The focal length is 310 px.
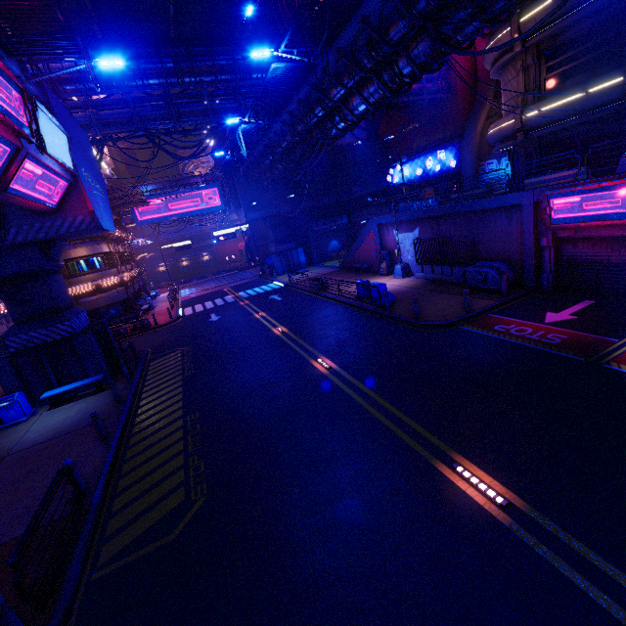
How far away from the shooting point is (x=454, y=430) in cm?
788

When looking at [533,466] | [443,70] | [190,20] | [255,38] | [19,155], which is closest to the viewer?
[533,466]

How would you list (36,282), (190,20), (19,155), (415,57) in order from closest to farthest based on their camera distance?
1. (19,155)
2. (415,57)
3. (36,282)
4. (190,20)

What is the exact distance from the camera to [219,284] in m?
45.8

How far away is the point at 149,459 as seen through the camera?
9.55m

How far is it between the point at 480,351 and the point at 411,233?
531 inches

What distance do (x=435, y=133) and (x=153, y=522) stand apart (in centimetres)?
3988

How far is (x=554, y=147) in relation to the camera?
18.4 meters

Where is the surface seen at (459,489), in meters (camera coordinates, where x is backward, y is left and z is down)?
(-6.32, -2.95, 3.57)

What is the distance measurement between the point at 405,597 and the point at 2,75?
1454cm

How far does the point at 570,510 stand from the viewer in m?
5.48

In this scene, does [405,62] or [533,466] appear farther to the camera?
[405,62]

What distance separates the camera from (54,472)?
9625 millimetres

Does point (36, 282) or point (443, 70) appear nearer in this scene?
point (36, 282)

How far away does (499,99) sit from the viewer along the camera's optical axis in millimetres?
29844

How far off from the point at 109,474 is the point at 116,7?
78.3ft

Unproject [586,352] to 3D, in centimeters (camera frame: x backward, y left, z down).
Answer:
(-980, -856, 124)

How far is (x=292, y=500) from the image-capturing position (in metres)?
6.96

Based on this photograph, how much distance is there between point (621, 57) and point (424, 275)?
539 inches

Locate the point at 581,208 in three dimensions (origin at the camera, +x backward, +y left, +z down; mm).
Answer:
(-12578, -10790, -4186)

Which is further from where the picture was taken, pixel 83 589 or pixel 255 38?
pixel 255 38

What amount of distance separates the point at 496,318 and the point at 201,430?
499 inches

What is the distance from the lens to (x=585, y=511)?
5414 millimetres
